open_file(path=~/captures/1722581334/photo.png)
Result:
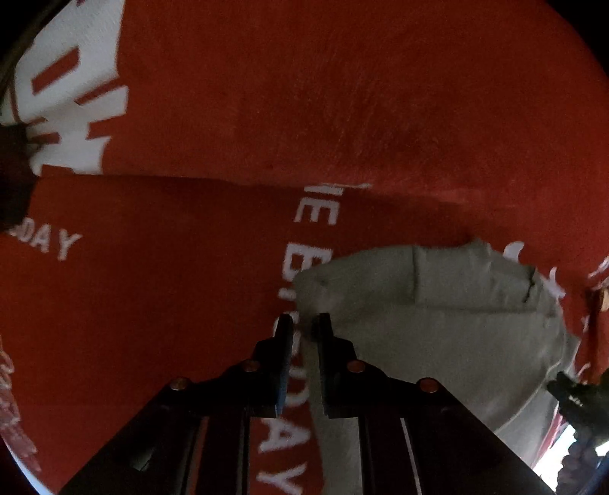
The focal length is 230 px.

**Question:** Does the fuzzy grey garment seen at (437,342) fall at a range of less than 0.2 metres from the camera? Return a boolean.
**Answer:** True

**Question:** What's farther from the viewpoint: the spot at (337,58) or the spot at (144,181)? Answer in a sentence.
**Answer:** Given the spot at (337,58) and the spot at (144,181), the farther one from the lens is the spot at (144,181).

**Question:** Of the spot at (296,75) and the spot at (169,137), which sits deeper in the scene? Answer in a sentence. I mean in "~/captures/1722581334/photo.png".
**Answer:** When the spot at (296,75) and the spot at (169,137) are compared by camera distance, the farther is the spot at (169,137).

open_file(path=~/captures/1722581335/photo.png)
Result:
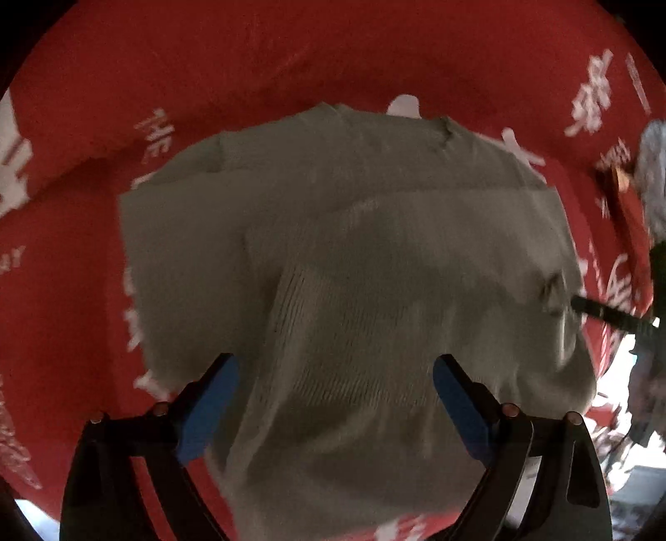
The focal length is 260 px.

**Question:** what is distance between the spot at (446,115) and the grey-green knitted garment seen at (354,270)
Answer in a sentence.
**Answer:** The 3D distance between the spot at (446,115) and the grey-green knitted garment seen at (354,270) comes to 0.237 metres.

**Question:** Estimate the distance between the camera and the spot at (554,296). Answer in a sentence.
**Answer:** From the lens, the spot at (554,296) is about 0.210 metres away.

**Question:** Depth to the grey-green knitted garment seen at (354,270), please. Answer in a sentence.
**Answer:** The range from the camera to the grey-green knitted garment seen at (354,270) is 0.170 metres.

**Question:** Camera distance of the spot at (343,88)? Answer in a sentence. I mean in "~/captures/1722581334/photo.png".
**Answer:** From where the picture was taken, the spot at (343,88) is about 0.095 metres away.

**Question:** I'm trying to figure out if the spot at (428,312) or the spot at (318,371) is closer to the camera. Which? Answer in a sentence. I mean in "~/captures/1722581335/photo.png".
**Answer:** In the comparison between the spot at (428,312) and the spot at (318,371), the closer to the camera is the spot at (318,371).

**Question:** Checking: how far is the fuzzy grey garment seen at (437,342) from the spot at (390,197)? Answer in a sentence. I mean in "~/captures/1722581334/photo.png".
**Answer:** Measured point to point, the fuzzy grey garment seen at (437,342) and the spot at (390,197) are 0.127 metres apart.

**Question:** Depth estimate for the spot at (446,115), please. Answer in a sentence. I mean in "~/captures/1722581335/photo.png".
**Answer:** The distance from the camera to the spot at (446,115) is 0.238 metres.

